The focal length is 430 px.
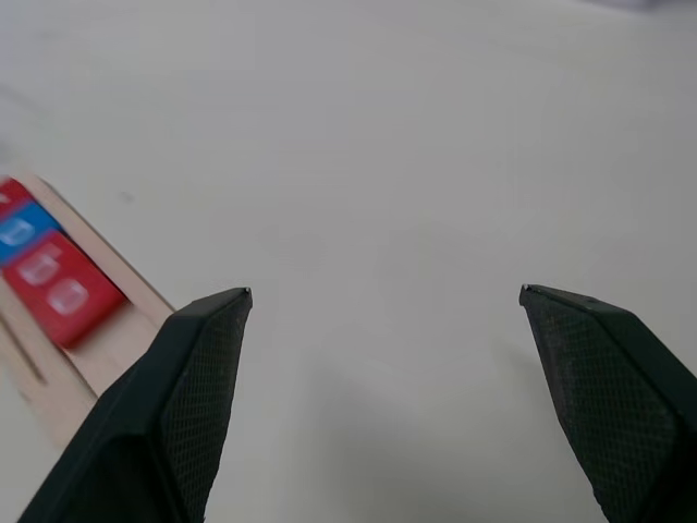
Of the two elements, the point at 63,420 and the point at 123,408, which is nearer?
the point at 123,408

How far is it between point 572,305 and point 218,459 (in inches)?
2.84

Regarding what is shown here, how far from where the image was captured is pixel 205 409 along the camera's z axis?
0.231ft

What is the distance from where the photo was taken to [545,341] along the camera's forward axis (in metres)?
0.093

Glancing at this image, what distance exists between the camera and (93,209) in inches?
9.32

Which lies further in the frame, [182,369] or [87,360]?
[87,360]

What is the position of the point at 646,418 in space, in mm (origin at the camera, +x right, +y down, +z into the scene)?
(44, 23, 61)

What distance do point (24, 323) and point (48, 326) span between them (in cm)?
1.5

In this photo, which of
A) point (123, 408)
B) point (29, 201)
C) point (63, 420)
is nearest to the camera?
point (123, 408)

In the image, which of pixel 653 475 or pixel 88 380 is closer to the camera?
pixel 653 475

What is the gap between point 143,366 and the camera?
6.5cm

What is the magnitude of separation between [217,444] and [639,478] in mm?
67

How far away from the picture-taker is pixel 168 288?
0.644 feet

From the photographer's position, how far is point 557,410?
86mm

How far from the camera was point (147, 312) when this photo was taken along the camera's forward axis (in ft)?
0.618

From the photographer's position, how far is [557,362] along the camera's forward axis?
87 mm

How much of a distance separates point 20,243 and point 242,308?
0.186 meters

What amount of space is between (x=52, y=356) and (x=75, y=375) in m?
0.017

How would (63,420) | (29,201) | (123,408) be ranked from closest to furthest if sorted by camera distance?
(123,408), (63,420), (29,201)

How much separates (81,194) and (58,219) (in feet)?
0.078

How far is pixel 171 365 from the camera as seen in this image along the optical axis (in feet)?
0.211

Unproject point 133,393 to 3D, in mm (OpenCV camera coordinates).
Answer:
(-30, 19, 61)

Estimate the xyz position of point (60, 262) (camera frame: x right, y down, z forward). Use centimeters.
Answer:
(-13.7, 0.1, 20.6)
